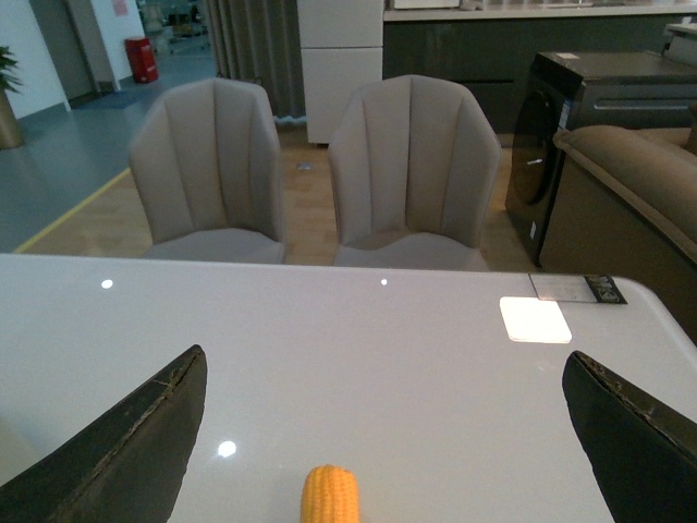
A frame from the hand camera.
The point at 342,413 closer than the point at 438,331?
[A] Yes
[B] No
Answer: A
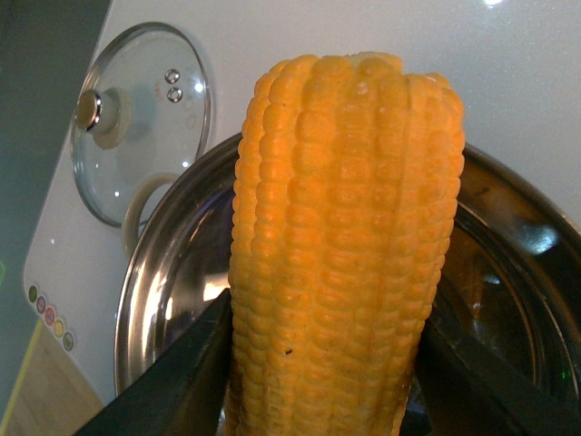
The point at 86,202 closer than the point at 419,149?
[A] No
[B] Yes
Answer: A
